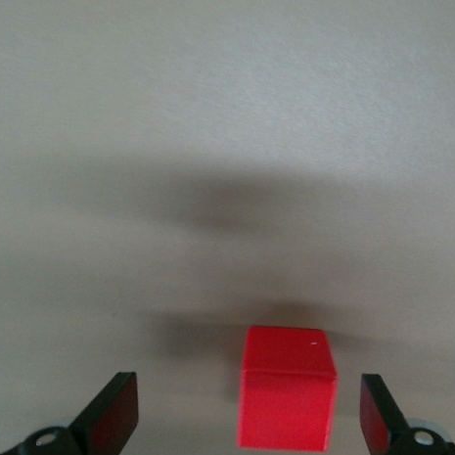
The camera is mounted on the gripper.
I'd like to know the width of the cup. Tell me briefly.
The camera can't see the cup from here.
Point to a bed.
I'd need a view that shows the bed, and this one doesn't.
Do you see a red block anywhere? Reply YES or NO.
YES
